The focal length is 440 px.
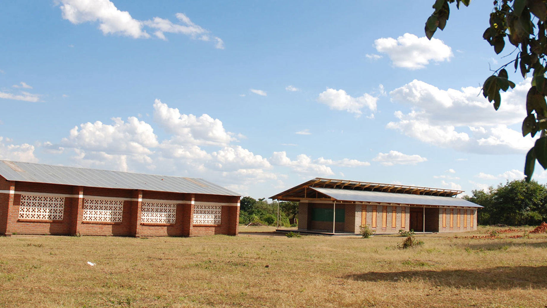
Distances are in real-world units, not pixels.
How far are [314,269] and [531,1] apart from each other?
11.2m

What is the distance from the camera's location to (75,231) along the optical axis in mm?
21750

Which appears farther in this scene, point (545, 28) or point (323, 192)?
point (323, 192)

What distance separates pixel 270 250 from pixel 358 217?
46.7ft

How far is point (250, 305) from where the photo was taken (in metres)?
8.06

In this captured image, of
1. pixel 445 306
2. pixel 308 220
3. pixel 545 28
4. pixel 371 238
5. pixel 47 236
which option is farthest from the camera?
pixel 308 220

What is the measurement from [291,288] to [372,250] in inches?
384

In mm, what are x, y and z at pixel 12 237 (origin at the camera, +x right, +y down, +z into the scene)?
(-11703, 3721, 19750)

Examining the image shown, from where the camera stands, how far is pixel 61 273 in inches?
427

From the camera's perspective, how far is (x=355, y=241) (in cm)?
2389

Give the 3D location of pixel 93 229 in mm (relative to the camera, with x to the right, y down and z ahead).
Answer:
(-9247, 3888, 22578)

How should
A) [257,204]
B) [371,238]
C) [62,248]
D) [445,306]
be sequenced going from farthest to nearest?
[257,204] > [371,238] > [62,248] > [445,306]

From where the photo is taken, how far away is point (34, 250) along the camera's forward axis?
50.9 ft

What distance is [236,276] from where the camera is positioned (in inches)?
447

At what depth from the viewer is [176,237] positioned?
983 inches

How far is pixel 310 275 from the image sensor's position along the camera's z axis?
11492 millimetres

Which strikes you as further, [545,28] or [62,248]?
[62,248]

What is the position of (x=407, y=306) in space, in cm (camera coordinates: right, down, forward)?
(241, 273, 789)

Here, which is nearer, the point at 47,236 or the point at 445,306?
the point at 445,306

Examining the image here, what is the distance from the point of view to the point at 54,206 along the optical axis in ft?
71.1

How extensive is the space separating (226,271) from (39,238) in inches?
480

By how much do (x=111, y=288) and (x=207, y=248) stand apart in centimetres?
928

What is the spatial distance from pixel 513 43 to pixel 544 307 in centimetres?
661
